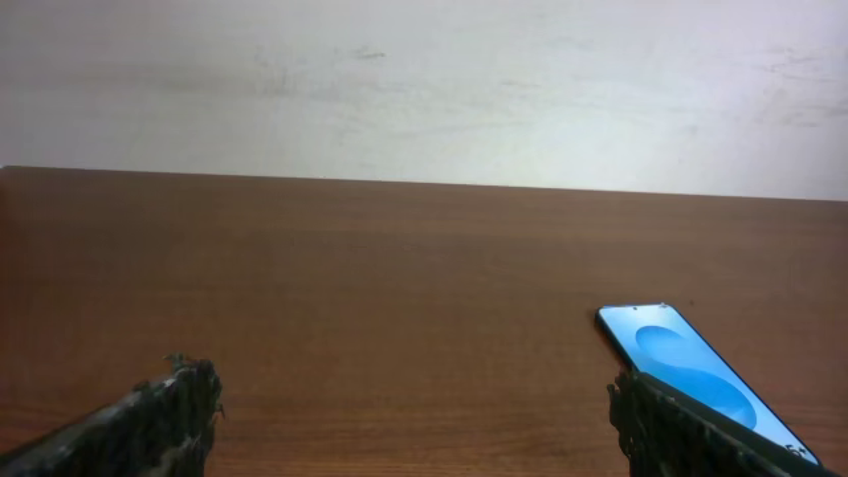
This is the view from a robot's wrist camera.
Along the line the hand is pointing, how far ahead of the fingertips does the phone lie? Answer in cm.
Answer: About 20.5 cm
By how much, and which way, is the phone off to the side of the gripper? Answer in cm.
Answer: 19.2 cm to the right
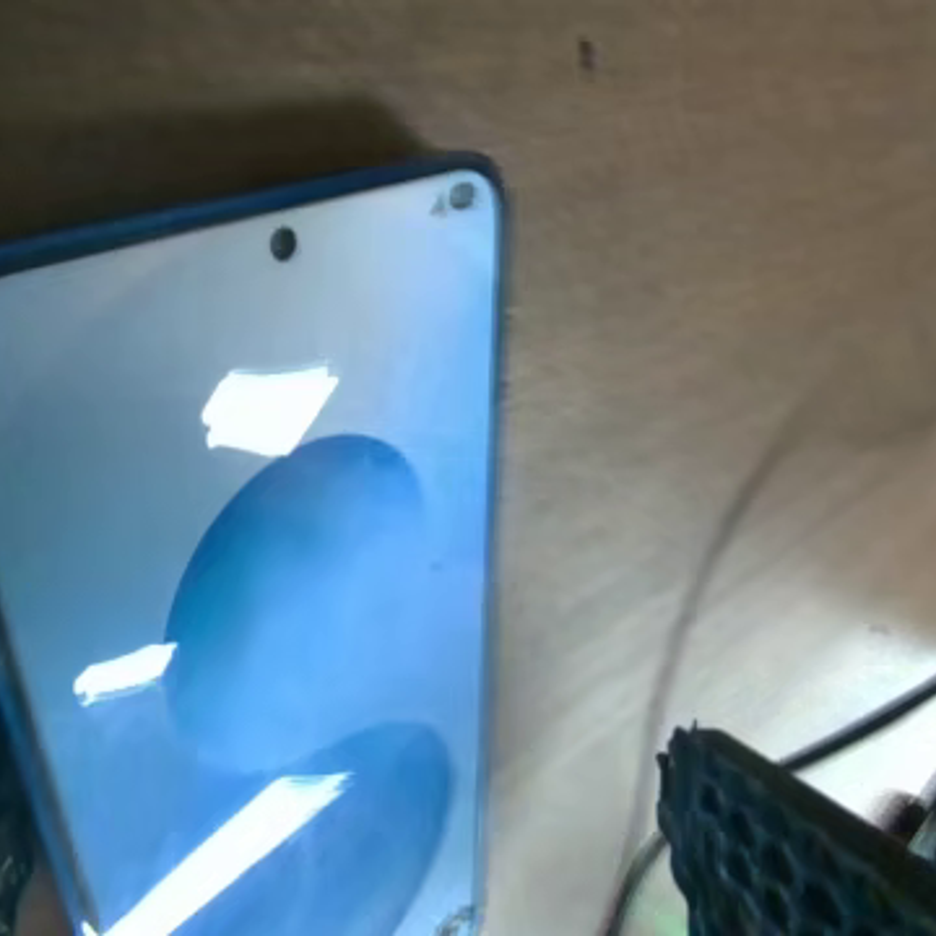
Along the line the hand is pointing, how far ahead of the fingertips does the phone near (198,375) lie? Answer in cm.
Answer: About 1.2 cm
By how much, and which way, is the phone off to the side of the gripper? Answer in cm.
Answer: 1.6 cm to the left
